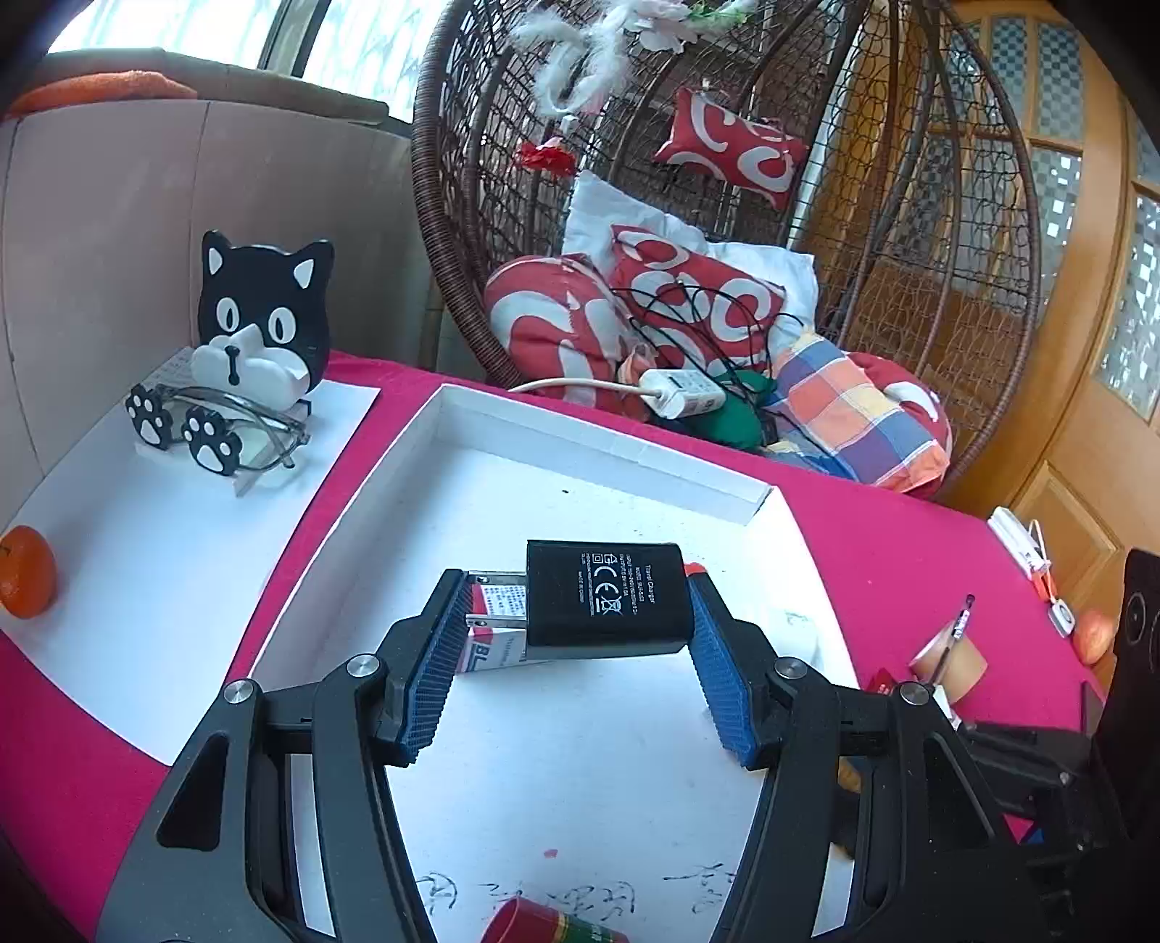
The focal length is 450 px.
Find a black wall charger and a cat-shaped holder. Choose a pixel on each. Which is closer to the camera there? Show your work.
Black wall charger: pixel (606, 599), depth ≈ 10.6 cm
Cat-shaped holder: pixel (262, 320), depth ≈ 23.1 cm
Compare the depths: 10.6 < 23.1
Closer to the camera: black wall charger
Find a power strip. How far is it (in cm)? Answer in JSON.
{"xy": [682, 392], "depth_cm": 43.7}
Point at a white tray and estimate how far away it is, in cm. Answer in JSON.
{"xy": [595, 443], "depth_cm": 30.2}
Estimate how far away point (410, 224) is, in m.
0.788
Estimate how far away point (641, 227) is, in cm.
68.0
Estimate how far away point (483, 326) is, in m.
0.381
